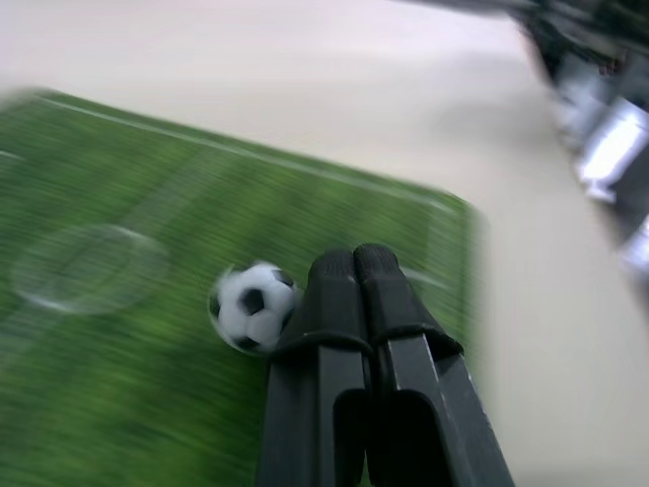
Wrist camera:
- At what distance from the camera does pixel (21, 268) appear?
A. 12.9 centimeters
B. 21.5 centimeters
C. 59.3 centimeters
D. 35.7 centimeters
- A
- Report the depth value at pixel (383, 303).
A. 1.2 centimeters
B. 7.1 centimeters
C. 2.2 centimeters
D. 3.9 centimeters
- B
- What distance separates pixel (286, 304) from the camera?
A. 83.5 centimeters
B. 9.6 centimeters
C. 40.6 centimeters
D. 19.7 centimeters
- B
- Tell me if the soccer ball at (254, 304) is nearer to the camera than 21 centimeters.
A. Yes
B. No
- A
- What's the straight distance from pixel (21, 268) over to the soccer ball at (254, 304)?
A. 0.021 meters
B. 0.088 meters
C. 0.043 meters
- B
